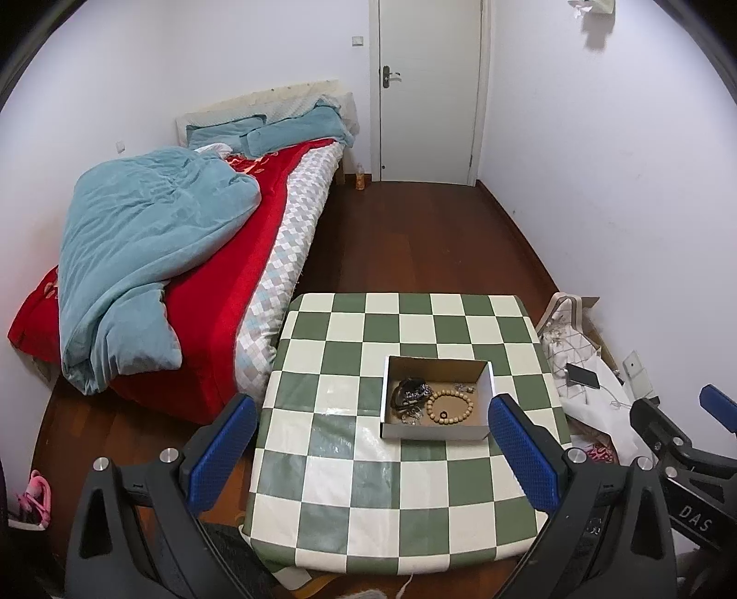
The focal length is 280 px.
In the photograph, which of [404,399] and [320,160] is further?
[320,160]

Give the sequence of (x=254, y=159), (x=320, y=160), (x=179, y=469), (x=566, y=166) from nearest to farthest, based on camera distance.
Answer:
(x=179, y=469), (x=566, y=166), (x=320, y=160), (x=254, y=159)

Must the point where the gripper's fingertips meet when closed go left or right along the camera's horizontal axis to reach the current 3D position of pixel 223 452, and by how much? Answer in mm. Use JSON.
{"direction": "left", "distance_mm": 50}

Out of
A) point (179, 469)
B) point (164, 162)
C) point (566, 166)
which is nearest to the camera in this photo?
point (179, 469)

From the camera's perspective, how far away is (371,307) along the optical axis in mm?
641

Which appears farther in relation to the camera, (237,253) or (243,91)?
(243,91)

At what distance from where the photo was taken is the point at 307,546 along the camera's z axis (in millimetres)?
305

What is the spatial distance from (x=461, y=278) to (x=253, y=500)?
1.321 m

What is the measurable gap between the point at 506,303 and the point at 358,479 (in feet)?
1.722

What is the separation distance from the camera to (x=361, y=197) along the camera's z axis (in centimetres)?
208.4

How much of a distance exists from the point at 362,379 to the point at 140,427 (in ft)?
3.403

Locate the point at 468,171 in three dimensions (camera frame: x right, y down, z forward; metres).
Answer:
(0.868, -1.259, 2.193)

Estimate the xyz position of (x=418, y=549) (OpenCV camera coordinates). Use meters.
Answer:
(0.070, 0.349, 0.304)

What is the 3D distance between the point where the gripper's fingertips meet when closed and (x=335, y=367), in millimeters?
414

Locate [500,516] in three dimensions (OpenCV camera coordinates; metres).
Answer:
(0.205, 0.324, 0.326)

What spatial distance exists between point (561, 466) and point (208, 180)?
3.569ft

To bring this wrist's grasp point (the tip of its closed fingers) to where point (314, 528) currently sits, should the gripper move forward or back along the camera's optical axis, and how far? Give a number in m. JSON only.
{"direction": "forward", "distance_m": 0.197}

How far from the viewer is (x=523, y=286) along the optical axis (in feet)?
4.499

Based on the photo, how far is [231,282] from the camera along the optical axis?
0.635 metres

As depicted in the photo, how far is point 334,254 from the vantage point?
1.544 m

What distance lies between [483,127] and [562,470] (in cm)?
258.2

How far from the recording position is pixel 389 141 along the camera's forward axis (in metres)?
2.029

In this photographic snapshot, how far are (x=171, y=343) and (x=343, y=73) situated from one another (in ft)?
7.204

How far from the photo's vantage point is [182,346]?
0.506 meters

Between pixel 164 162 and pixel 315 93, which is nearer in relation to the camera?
pixel 164 162

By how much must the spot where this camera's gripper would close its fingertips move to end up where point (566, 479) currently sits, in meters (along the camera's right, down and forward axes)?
(0.058, 0.014, -0.073)

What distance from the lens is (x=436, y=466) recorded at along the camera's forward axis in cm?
39.9
